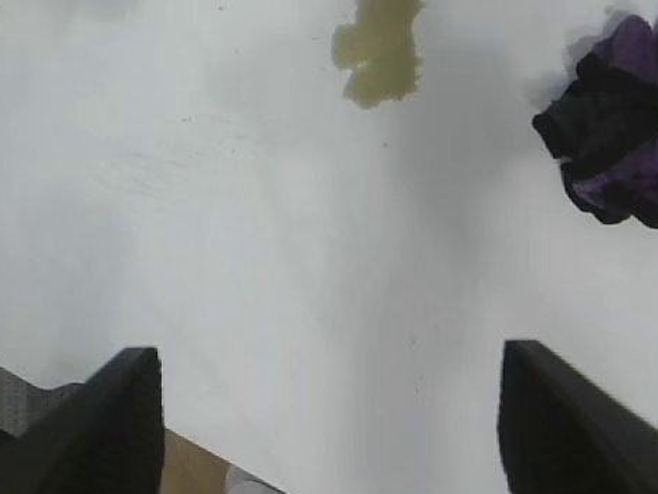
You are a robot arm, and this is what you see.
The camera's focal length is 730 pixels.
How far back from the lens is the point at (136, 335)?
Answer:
Approx. 48.8 cm.
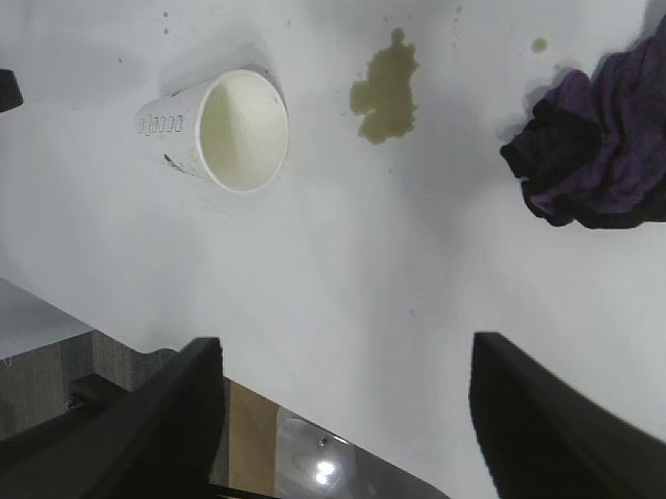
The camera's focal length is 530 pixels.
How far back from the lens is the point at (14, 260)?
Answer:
Approx. 67.3 cm.
